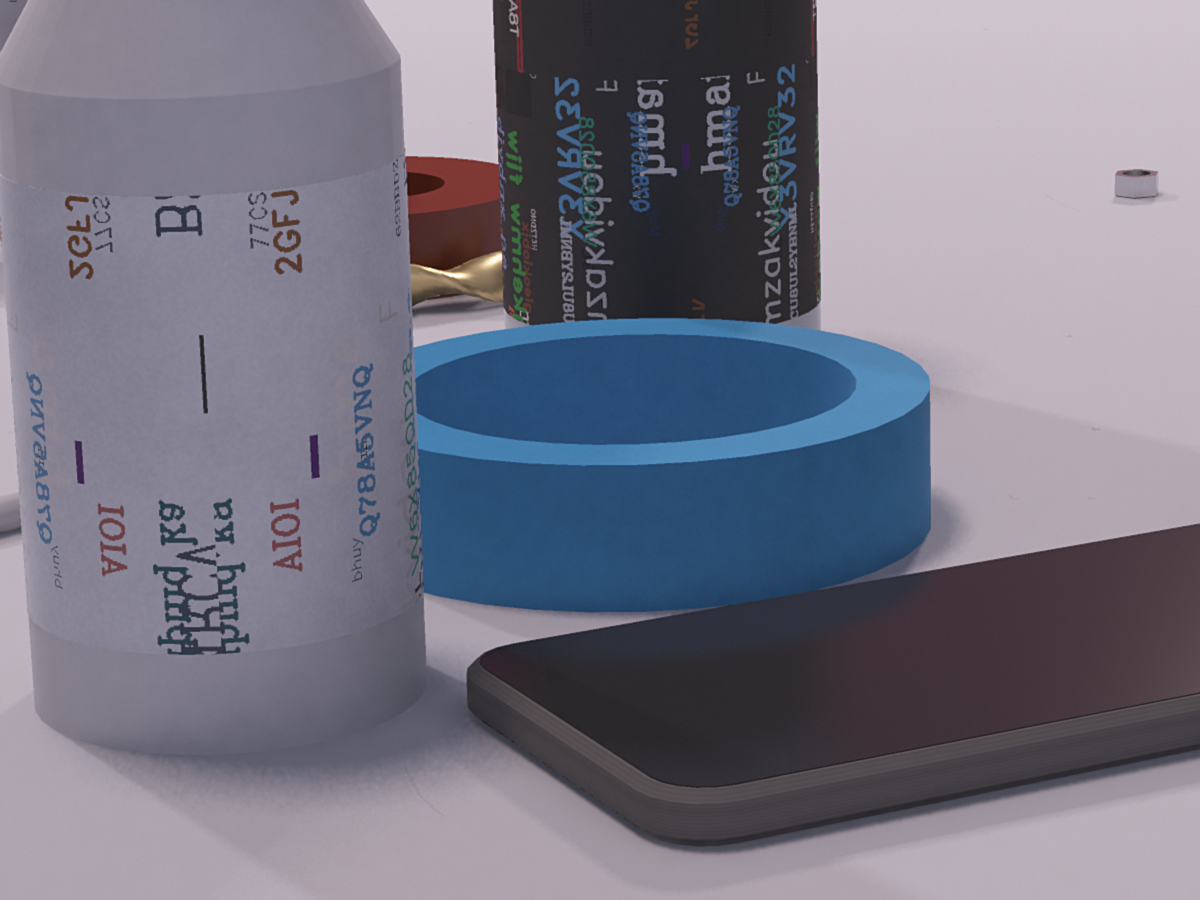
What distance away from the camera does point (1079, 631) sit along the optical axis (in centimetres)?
57.5

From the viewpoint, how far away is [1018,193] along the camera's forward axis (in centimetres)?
93.0

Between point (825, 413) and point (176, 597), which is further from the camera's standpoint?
point (825, 413)

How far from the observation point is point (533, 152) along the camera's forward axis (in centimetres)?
73.5

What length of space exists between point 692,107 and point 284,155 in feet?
0.636

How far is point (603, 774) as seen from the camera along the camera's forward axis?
0.529 m

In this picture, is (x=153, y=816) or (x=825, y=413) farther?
(x=825, y=413)

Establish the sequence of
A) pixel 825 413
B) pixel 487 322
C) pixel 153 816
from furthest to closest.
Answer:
pixel 487 322 → pixel 825 413 → pixel 153 816

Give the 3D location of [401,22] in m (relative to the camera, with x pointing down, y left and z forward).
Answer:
(-0.132, 0.061, 1.216)

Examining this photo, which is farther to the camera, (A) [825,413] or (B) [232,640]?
(A) [825,413]

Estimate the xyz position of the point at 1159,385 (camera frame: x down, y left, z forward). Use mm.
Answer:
(-12, -107, 748)

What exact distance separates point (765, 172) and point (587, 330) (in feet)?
0.180

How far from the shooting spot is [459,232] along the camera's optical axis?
838mm

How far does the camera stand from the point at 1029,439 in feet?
2.338

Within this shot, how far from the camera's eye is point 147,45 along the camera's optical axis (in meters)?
0.537

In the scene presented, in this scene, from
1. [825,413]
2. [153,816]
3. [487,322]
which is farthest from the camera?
[487,322]

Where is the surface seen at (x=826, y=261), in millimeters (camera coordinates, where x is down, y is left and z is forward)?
(-41, -50, 864)

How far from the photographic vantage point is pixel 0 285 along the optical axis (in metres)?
0.865

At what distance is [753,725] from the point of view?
21.21 inches

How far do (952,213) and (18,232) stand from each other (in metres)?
0.394

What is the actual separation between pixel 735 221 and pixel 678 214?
0.011 meters

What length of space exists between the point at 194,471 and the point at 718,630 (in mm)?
84

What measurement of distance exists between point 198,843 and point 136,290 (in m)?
0.077
